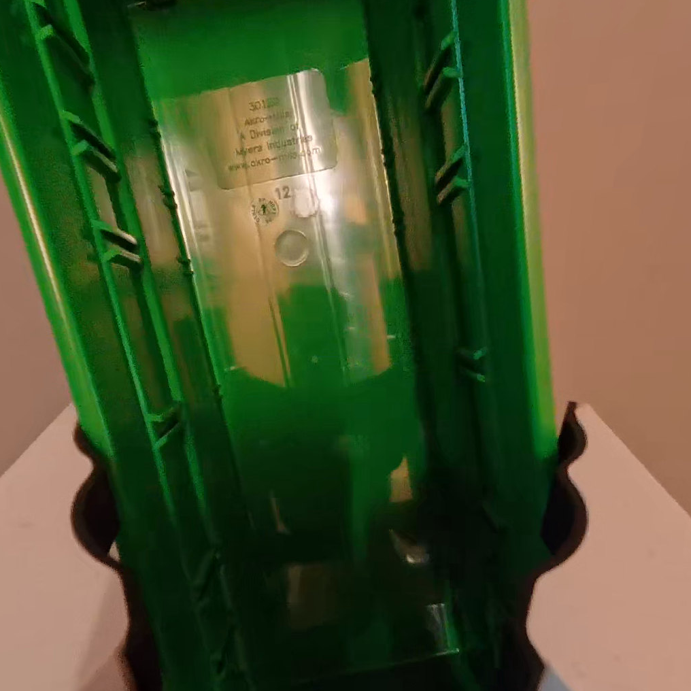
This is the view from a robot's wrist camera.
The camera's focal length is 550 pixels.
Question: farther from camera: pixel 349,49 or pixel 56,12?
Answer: pixel 349,49

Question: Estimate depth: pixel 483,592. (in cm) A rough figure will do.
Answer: 16 centimeters

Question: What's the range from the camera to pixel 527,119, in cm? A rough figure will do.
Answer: 11 centimeters

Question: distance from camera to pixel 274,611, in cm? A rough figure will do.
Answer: 19 centimeters

